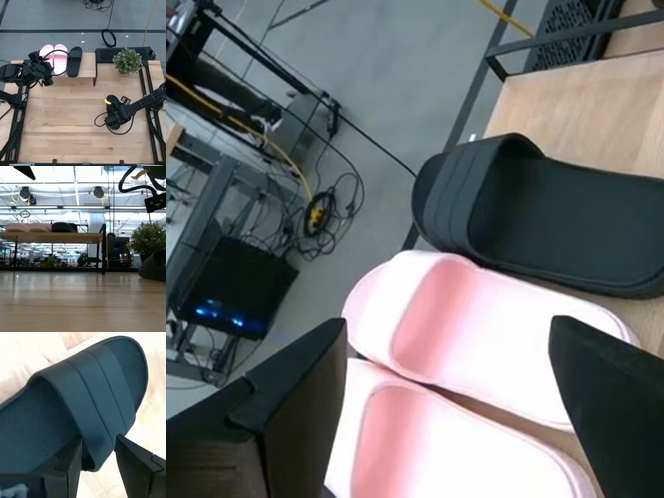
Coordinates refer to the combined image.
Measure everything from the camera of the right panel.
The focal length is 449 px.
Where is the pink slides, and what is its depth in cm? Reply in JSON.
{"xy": [471, 332], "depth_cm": 30.7}
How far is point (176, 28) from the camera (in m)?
2.30
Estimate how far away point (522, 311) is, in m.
0.29
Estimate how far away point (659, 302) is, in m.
0.26
